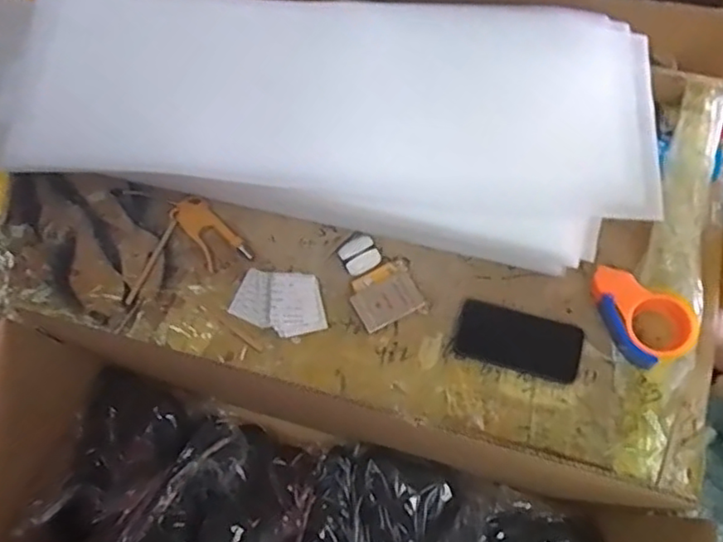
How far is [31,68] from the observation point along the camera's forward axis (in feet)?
2.574

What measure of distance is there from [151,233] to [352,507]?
0.489 m

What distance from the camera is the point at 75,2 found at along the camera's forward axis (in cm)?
81.8

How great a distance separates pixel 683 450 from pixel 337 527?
469mm

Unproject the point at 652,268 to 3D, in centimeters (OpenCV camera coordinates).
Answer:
(39.6, -0.4, 85.2)

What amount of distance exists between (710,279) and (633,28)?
14.33 inches

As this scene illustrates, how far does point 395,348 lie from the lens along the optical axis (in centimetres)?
83.9

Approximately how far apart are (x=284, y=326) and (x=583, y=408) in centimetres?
40.6

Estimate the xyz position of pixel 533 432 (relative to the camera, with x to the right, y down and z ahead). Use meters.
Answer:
(0.222, 0.208, 0.803)

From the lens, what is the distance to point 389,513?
0.888m

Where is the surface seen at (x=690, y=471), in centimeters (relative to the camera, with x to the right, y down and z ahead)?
(41.6, 25.5, 79.2)

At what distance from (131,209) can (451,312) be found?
0.486m

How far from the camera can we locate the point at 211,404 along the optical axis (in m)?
0.953

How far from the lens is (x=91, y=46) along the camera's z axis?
31.75 inches

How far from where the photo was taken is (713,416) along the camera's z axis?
34.65 inches

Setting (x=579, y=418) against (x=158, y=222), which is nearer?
(x=579, y=418)

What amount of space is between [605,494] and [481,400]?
0.187m

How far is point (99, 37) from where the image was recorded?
809 mm

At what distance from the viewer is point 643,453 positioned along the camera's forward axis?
78.0 centimetres

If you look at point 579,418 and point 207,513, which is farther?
point 207,513
